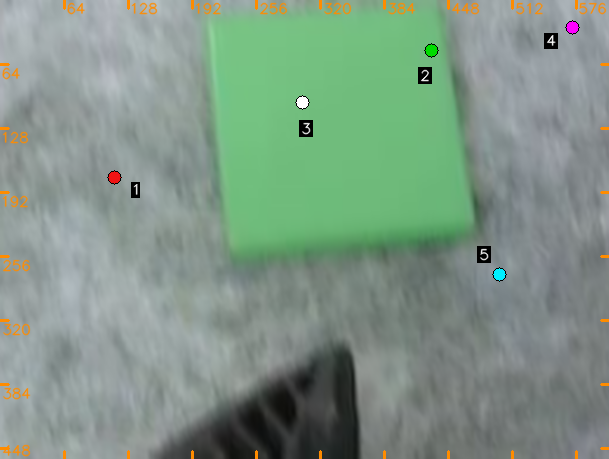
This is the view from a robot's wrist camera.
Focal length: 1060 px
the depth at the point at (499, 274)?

16.1 cm

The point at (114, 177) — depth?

16.1 cm

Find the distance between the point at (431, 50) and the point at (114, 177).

5.1 cm

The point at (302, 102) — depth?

15.7 cm

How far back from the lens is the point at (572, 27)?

17.2 cm

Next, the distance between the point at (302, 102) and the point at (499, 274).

4.0 cm

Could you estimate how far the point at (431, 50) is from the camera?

16.0 cm

